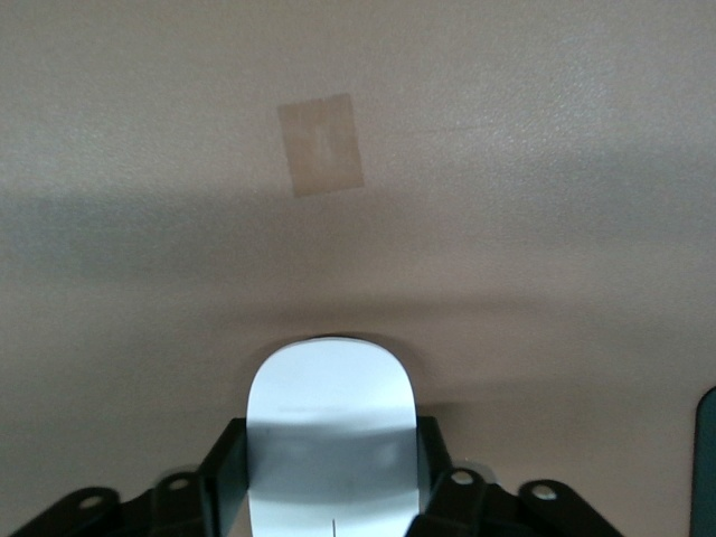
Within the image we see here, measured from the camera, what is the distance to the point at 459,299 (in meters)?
0.155

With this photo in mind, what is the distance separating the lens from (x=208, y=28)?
0.442 ft

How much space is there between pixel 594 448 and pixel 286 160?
15.9 centimetres

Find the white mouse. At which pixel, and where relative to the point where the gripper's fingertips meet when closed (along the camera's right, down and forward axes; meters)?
[329, 431], offset (-0.001, -0.008, -0.017)

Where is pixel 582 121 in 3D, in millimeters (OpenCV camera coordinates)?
(73, -50, 142)

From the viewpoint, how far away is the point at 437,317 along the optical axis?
15.6cm

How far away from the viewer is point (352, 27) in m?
0.135

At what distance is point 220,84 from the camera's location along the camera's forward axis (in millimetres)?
138

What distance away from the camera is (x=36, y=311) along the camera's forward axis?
0.507 ft

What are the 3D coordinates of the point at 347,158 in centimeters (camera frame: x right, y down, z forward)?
(-0.5, -3.8, 14.4)

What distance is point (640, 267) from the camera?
0.153m

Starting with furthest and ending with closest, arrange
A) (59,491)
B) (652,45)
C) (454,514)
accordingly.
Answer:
(59,491), (652,45), (454,514)

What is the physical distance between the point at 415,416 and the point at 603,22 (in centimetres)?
14.1

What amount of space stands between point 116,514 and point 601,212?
0.169 meters

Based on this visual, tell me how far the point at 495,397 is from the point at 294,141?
0.118 metres

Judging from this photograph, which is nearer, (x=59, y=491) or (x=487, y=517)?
(x=487, y=517)

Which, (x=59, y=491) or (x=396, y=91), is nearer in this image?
(x=396, y=91)

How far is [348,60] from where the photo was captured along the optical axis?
0.450ft
